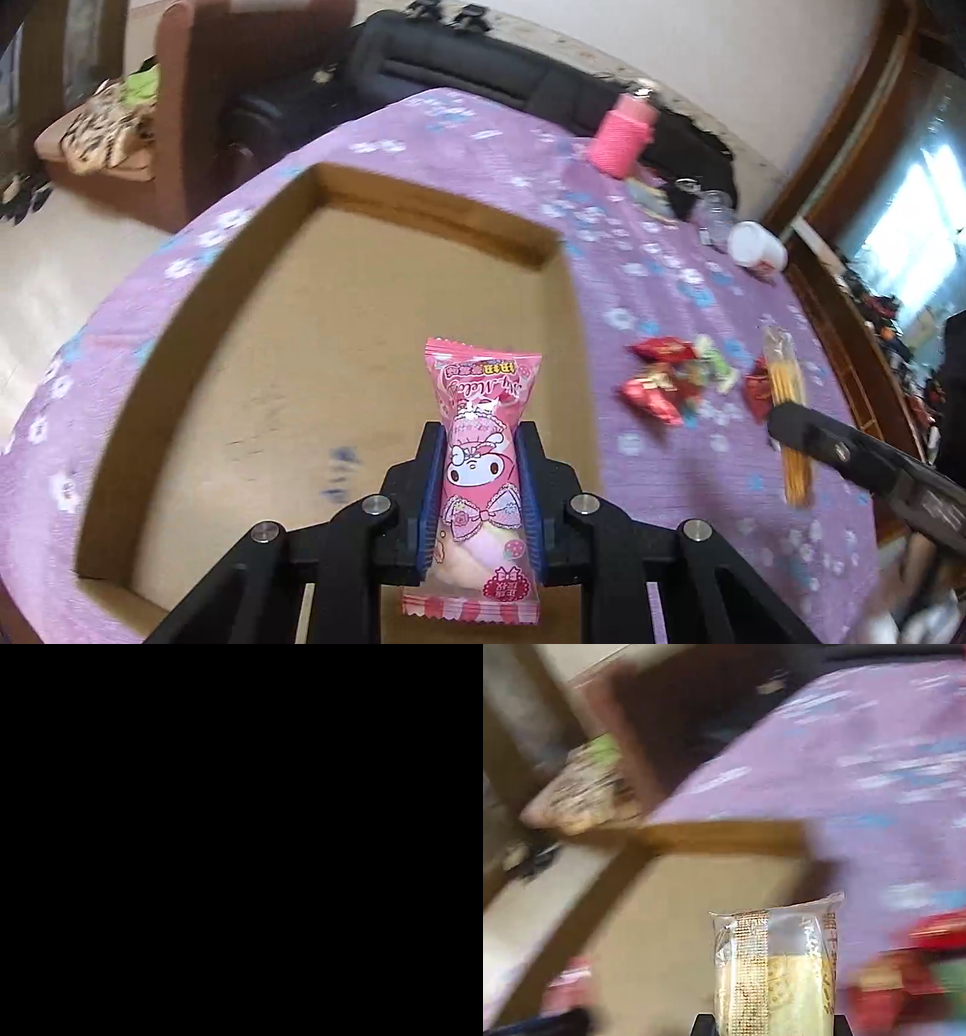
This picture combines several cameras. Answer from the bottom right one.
[request] Who is nearer to the camera, the biscuit packet at pixel (773,1032) or the surface at (906,897)?
Options: the surface at (906,897) | the biscuit packet at pixel (773,1032)
[reply] the biscuit packet at pixel (773,1032)
[request] Between the surface at (627,733) and the biscuit packet at pixel (773,1032), what's the distance?
Options: 650 mm | 303 mm | 1394 mm | 141 mm
[reply] 1394 mm
[request] how far away is the surface at (579,841) from the camera in this shot
Options: 987 mm | 612 mm | 1591 mm | 2566 mm
[reply] 2566 mm
[request] Depth estimate for the surface at (555,804), please.
Options: 1012 mm | 2221 mm
[reply] 2221 mm
